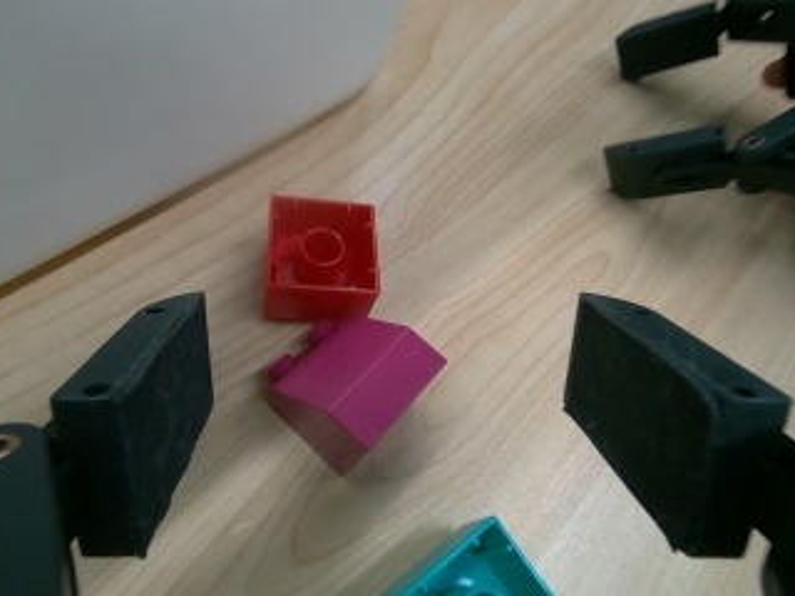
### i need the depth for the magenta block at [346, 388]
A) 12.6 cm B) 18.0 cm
A

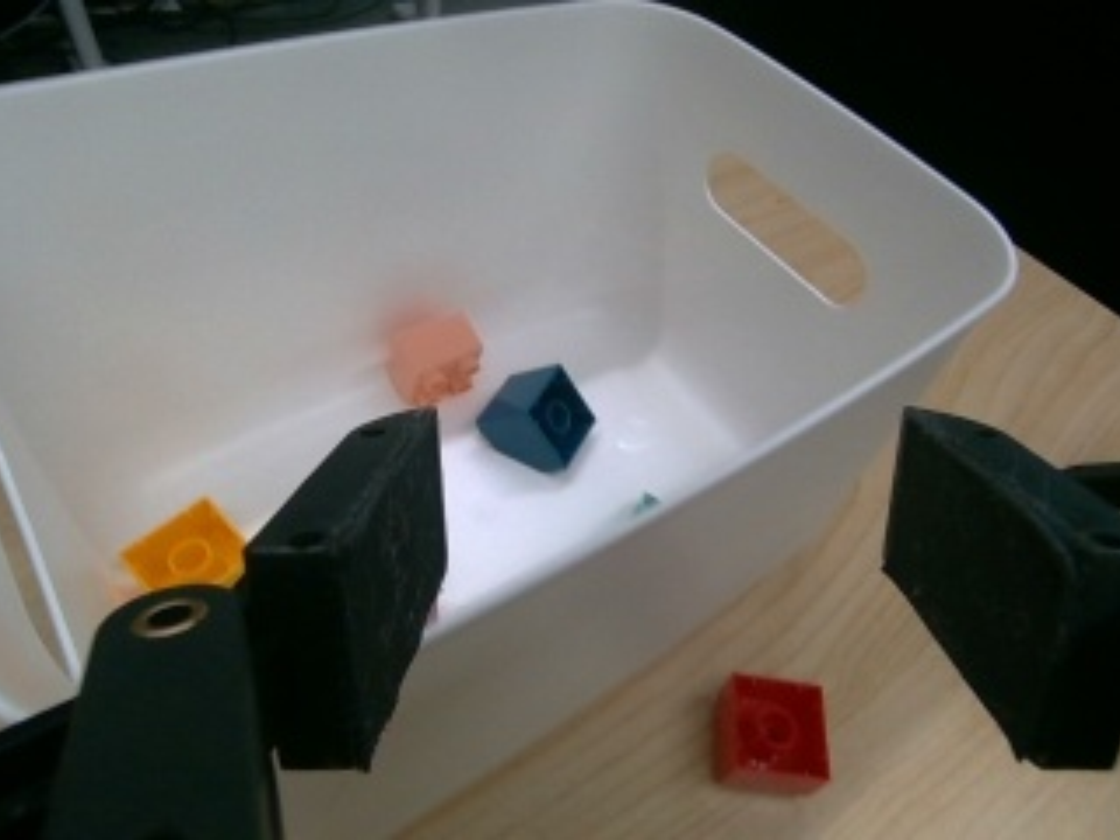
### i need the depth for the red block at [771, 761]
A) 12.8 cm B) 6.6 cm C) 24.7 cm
C

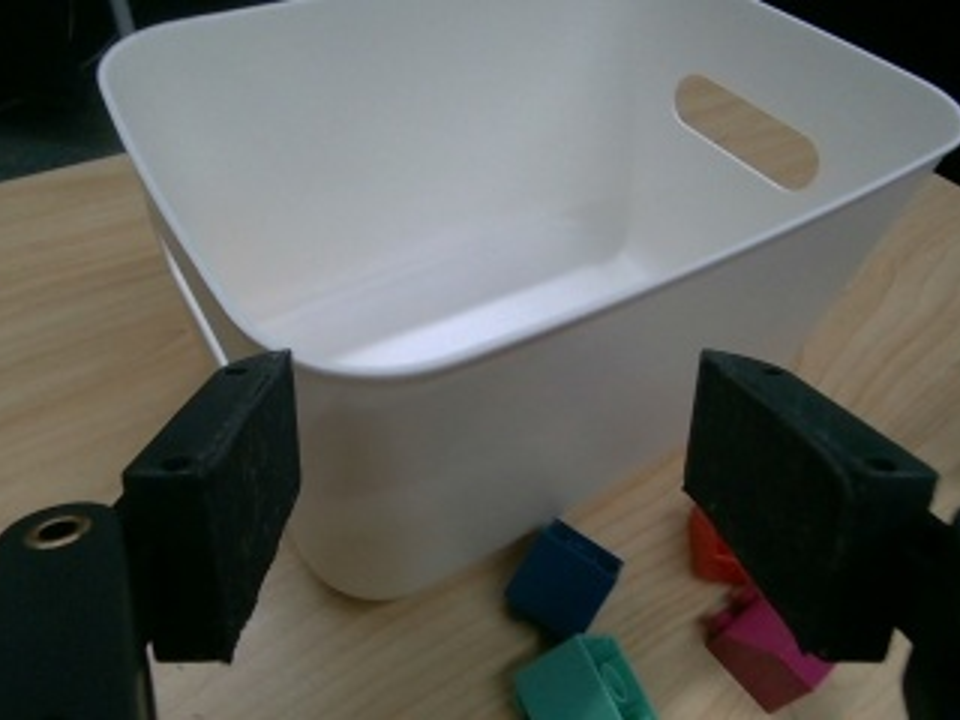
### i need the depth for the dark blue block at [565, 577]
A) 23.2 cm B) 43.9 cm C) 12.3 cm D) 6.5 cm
A

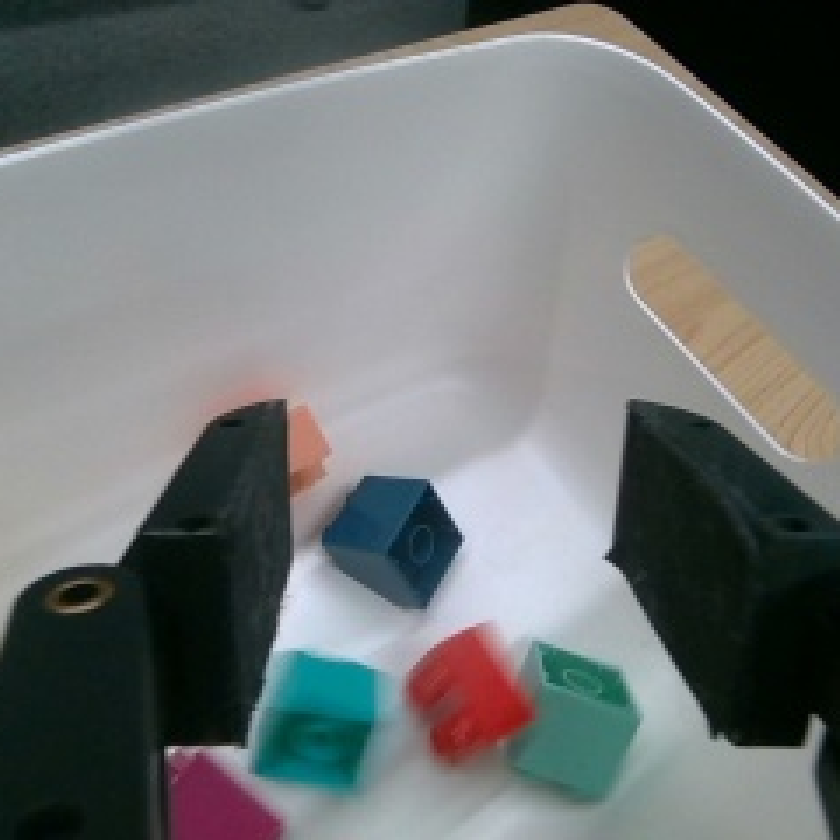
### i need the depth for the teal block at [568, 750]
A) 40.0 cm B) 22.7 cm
B

